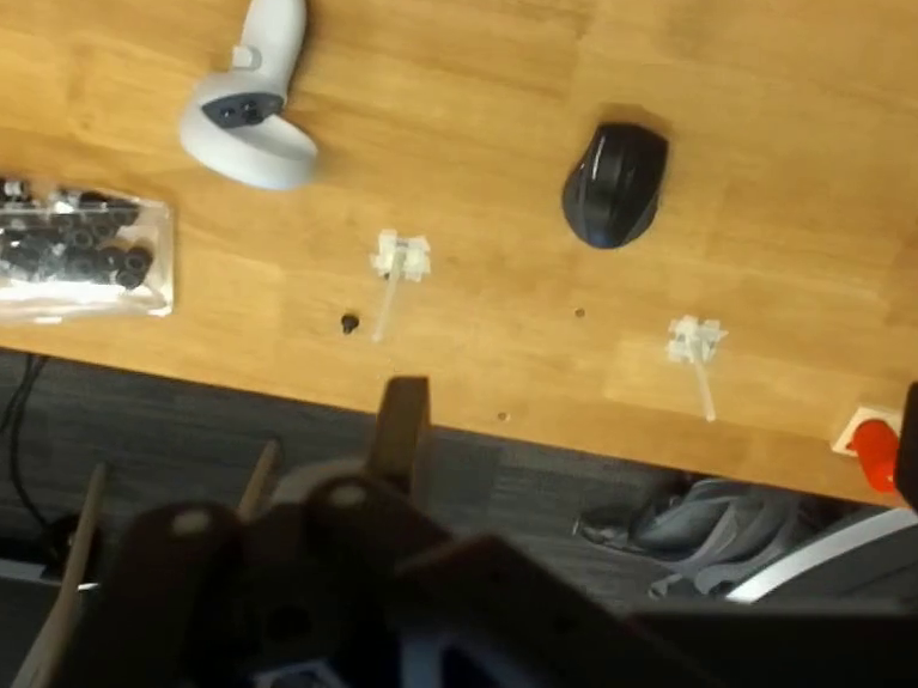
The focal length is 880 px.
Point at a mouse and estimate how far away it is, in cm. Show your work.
Pixel: (611, 199)
Opposite edges: (600, 248), (625, 123)
Apparent size = sqrt((625 - 600)^2 + (248 - 123)^2) = 127 px
Actual size: about 9.6 cm
Depth = focal length * actual size / apparent size = 880 * 9.6 / 127 = 66.5 cm
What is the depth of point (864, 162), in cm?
64.2
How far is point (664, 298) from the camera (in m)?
0.720
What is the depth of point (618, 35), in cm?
60.1
